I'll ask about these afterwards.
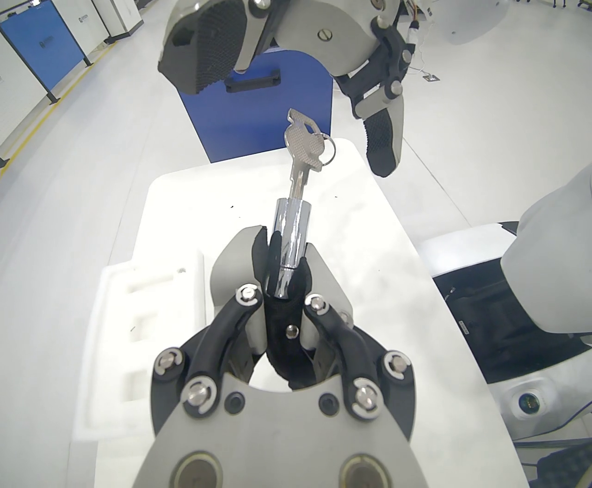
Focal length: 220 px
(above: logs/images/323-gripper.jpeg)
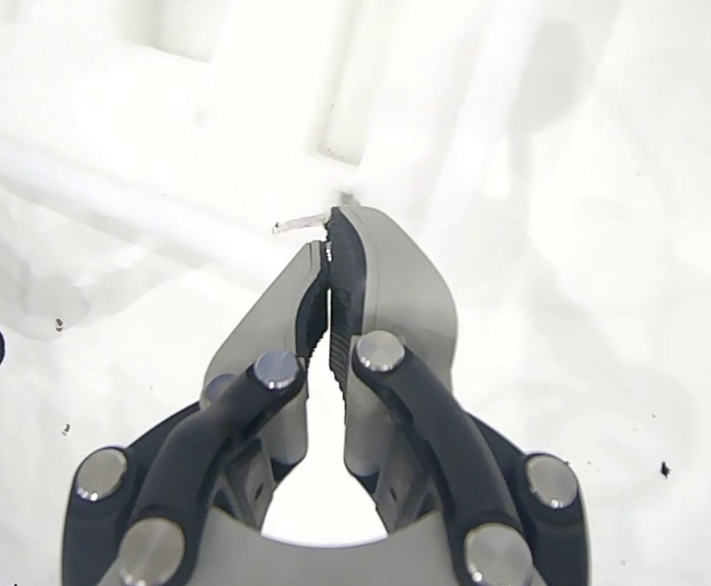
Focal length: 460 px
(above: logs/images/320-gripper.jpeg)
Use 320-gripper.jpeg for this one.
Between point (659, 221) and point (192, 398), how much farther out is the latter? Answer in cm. 9.5 centimeters
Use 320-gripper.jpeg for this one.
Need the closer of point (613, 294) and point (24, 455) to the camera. point (613, 294)
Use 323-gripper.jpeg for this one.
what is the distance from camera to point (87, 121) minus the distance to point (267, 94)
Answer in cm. 176.5 centimeters
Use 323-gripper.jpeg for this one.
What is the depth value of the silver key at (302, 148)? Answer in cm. 11.8 centimeters
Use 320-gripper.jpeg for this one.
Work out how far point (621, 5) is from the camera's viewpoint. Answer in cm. 16.1 centimeters
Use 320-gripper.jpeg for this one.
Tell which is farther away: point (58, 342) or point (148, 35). point (58, 342)
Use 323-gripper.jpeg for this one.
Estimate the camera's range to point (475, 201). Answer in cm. 122.4 centimeters
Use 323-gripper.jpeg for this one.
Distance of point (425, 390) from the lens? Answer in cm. 30.2 centimeters
